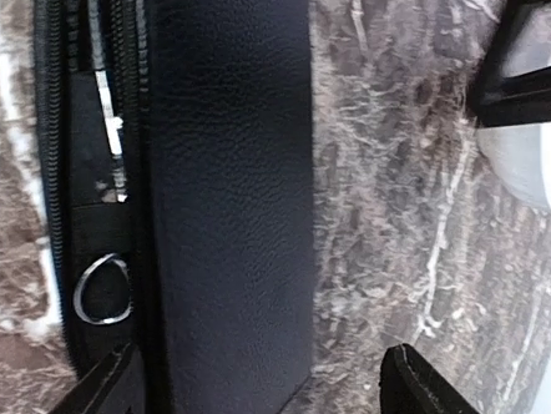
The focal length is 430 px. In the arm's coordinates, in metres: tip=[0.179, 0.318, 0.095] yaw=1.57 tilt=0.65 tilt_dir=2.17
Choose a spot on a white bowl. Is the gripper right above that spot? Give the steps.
White bowl: pixel (540, 160)
Where the gripper would land: (188, 300)
Error right in the image ~ 0.201 m
Error up in the image ~ 0.034 m
Image right, in the arm's axes = (cos(yaw), sin(yaw)) = (cos(1.57), sin(1.57)) = (0.001, 1.000)
Image up, in the arm's axes = (-sin(yaw), cos(yaw)) = (-1.000, 0.001)
Move = error right * image right + error up * image up = 0.201 * (0.001, 1.000) + 0.034 * (-1.000, 0.001) = (-0.034, 0.201) m
New position = tip + move = (0.179, 0.318) + (-0.034, 0.201) = (0.145, 0.519) m
Length of the move = sqrt((-0.034)**2 + 0.201**2) = 0.204 m
Lined up (within 0.02 m)? 0.204 >= 0.02, so no
